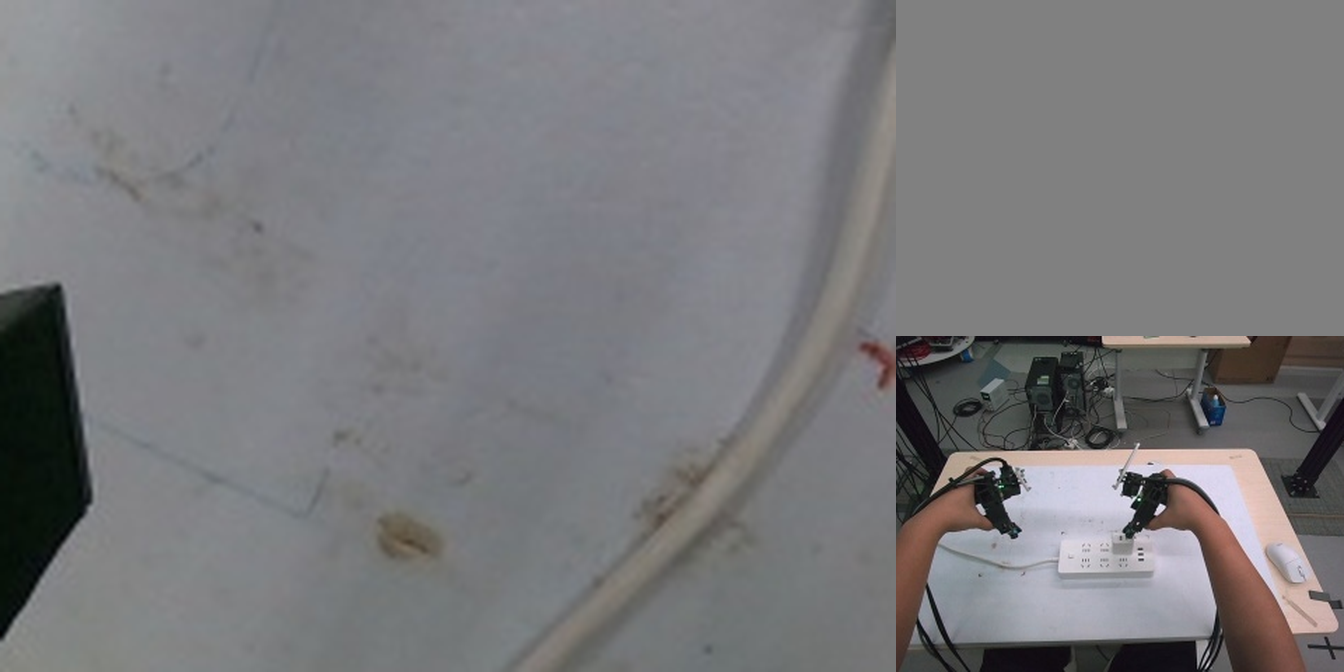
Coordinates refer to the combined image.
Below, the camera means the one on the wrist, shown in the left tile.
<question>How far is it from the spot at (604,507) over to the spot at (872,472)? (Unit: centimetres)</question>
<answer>5.9 cm.</answer>
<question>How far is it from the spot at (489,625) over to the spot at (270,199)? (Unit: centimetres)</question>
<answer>11.1 cm.</answer>
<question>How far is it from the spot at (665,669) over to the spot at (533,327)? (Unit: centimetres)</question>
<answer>8.5 cm.</answer>
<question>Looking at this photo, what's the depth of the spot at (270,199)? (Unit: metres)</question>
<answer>0.214 m.</answer>
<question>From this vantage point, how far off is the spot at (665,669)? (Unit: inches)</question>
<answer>8.7 in.</answer>
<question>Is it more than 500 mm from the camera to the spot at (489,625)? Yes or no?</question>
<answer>No.</answer>
